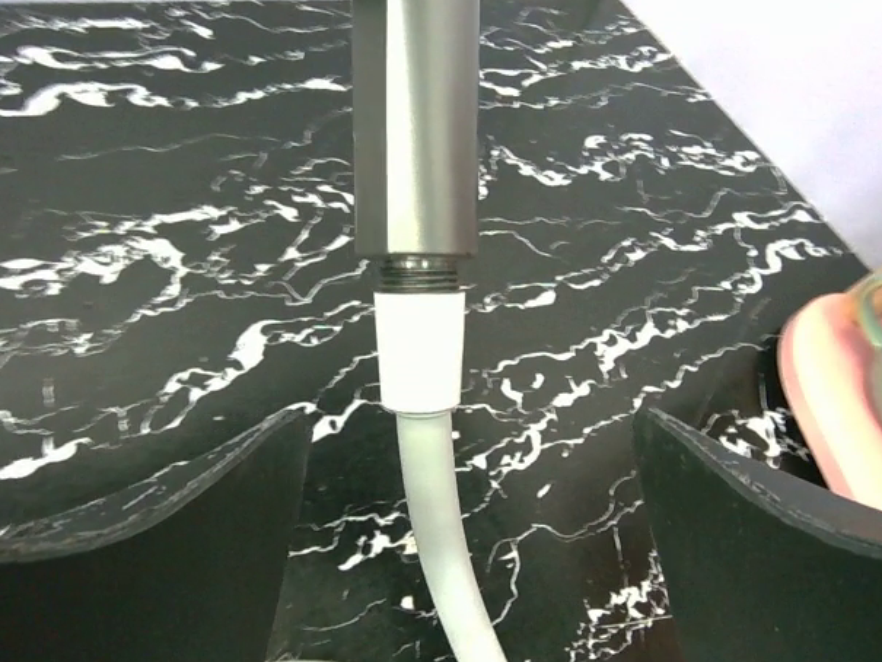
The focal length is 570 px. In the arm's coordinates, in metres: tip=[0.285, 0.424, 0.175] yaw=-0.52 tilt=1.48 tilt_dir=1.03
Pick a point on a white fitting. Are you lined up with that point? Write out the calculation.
White fitting: pixel (419, 327)
Where the gripper would land, going straight down: (381, 565)
Error right in the picture: about -0.017 m, after correcting for the viewing angle (in raw pixels, the point is right of the landing spot)
Error up in the picture: about 0.010 m
Picture right, in the arm's axes = (cos(yaw), sin(yaw)) = (cos(-0.52), sin(-0.52)) = (0.868, -0.497)
Picture up, in the arm's axes = (-sin(yaw), cos(yaw)) = (0.497, 0.868)
Move = error right * picture right + error up * picture up = -0.017 * (0.868, -0.497) + 0.010 * (0.497, 0.868) = (-0.010, 0.017) m
New position = tip + move = (0.285, 0.424) + (-0.010, 0.017) = (0.275, 0.441) m
Length of the move = sqrt((-0.010)^2 + 0.017^2) = 0.01972 m
Lined up (within 0.02 m)? 0.01972 < 0.02, so yes
